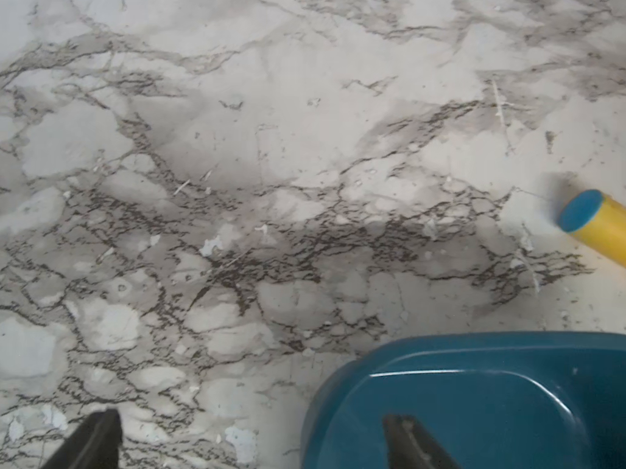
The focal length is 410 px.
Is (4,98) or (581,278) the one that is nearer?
(4,98)

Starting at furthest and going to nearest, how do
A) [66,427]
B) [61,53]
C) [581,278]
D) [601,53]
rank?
[601,53] → [581,278] → [61,53] → [66,427]

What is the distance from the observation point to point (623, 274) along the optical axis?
0.260 m

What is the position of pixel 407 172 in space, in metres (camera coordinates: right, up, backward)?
(0.051, 0.034, -0.243)

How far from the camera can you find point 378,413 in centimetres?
21.2

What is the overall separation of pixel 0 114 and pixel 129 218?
3.63 inches

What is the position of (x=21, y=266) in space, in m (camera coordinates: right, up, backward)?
(-0.148, -0.016, -0.188)

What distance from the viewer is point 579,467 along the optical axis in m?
0.234

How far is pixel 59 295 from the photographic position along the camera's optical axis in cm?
19.0

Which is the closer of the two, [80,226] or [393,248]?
[80,226]

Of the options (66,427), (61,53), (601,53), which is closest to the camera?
(66,427)

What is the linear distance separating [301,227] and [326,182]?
28mm

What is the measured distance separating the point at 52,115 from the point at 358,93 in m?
0.176

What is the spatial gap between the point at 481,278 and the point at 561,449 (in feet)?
0.273

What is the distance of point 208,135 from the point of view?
22.1 cm

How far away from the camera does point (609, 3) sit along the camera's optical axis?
0.969ft

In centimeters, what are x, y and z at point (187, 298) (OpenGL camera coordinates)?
(-6.4, -3.0, -20.5)

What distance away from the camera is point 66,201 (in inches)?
7.81

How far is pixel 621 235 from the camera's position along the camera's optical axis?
0.778 ft

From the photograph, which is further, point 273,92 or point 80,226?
point 273,92

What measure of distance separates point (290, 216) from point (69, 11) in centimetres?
17.5

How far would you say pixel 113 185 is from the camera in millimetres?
205

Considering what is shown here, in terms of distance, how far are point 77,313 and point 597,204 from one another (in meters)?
0.270
